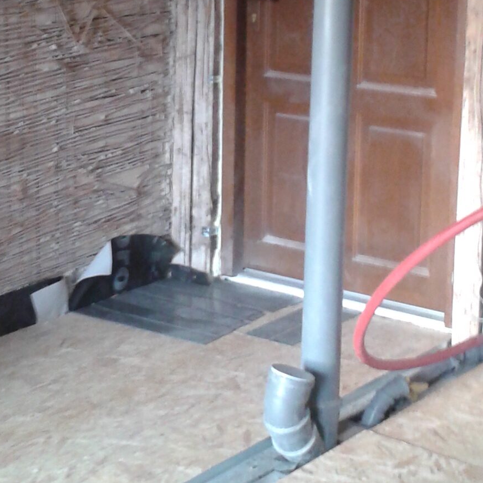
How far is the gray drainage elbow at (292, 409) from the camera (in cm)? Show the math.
Opposite edges: (285, 364), (295, 465)
Actual size ≈ 26.9 cm
Size in pixels = √((295 − 285)² + (465 − 364)²) = 101 px
Focal length ≈ 1190 px
Distance from the camera = focal length × actual size / size in pixels = 1190 × 26.9 / 101 = 316.9 cm
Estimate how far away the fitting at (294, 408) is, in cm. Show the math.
Opposite edges: (285, 364), (295, 465)
Actual size ≈ 27.1 cm
Size in pixels = √((295 − 285)² + (465 − 364)²) = 101 px
Distance from the camera = focal length × actual size / size in pixels = 1190 × 27.1 / 101 = 319.3 cm
